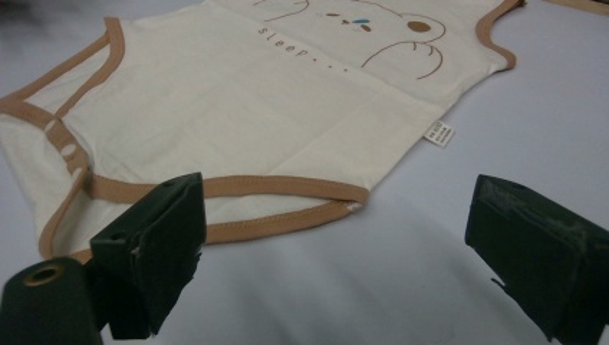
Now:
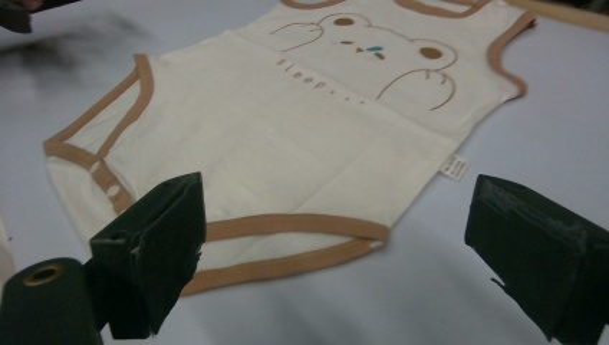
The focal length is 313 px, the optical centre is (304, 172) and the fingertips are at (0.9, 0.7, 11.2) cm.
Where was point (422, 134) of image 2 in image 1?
[407, 101]
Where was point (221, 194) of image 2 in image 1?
[188, 156]
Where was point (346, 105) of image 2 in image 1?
[329, 72]
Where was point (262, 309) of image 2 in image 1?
[224, 278]
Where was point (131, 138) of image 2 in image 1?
[94, 99]
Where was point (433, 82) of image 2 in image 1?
[420, 53]
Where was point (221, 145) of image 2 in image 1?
[193, 108]
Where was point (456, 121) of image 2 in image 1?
[442, 89]
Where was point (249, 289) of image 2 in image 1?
[211, 253]
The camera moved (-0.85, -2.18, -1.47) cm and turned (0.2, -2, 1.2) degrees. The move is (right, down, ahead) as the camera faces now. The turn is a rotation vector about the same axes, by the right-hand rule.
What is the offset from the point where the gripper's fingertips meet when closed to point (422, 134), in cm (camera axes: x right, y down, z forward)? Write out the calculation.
Match in image 1: (407, 101)
Lens distortion: small
Without the rotation = (407, 101) rotated by (-0.2, 2, -1.2) degrees = (418, 99)
Parallax in y = 99 - 134 = -35 px
Pixels from centre = 99 - 172 = -73 px
Depth = (focal length · move down - pixels from centre · move ahead) / parallax = (313 · (-2.18) - (-73) · (-1.47)) / (-35) = (-682.34 - 107.31) / (-35) = -789.65 / (-35) = 22.6 cm
Right of the camera = (x - centre x) · depth / focal length = (422 - 304) · 22.6 / 313 = 8.5 cm
Down from the camera = (y - centre y) · depth / focal length = (134 - 172) · 22.6 / 313 = -2.7 cm
Offset = (right, down, depth) - fingertips = (8.5, -2.7, 22.6) - (0.9, 0.7, 11.2) = (7.6, -3.4, 11.4) cm
Would the fingertips close on that exact spot? no
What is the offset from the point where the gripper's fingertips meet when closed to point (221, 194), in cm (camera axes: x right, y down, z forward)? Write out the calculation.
Match in image 1: (188, 156)
Lens distortion: small
Without the rotation = (188, 156) rotated by (-0.2, 2, -1.2) degrees = (200, 160)
Parallax in y = 160 - 194 = -34 px
Pixels from centre = 160 - 172 = -12 px
Depth = (focal length · move down - pixels from centre · move ahead) / parallax = (313 · (-2.18) - (-12) · (-1.47)) / (-34) = (-682.34 - 17.64) / (-34) = -699.98 / (-34) = 20.6 cm
Right of the camera = (x - centre x) · depth / focal length = (221 - 304) · 20.6 / 313 = -5.5 cm
Down from the camera = (y - centre y) · depth / focal length = (194 - 172) · 20.6 / 313 = 1.4 cm
Offset = (right, down, depth) - fingertips = (-5.5, 1.4, 20.6) - (0.9, 0.7, 11.2) = (-6.4, 0.7, 9.4) cm
Would the fingertips close on that exact spot? no
